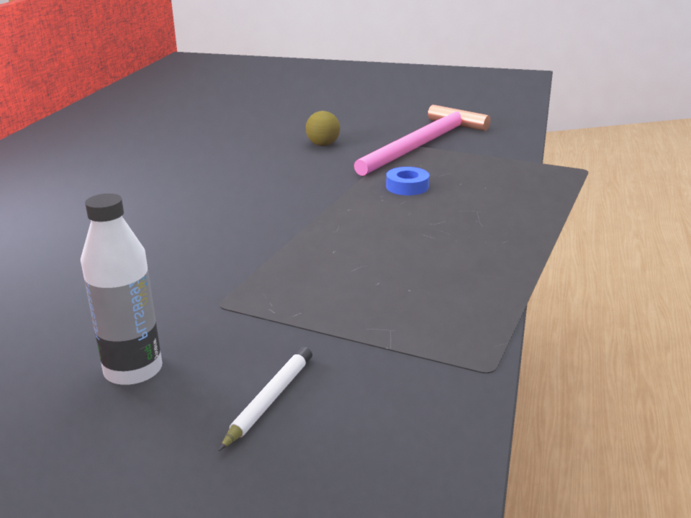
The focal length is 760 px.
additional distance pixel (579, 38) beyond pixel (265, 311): 2600 millimeters
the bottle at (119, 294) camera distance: 659 millimeters
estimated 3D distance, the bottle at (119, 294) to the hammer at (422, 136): 701 millimeters
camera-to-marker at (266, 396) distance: 664 millimeters
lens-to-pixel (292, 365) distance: 703 millimeters
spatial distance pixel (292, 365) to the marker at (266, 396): 49 millimeters
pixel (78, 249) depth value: 946 millimeters
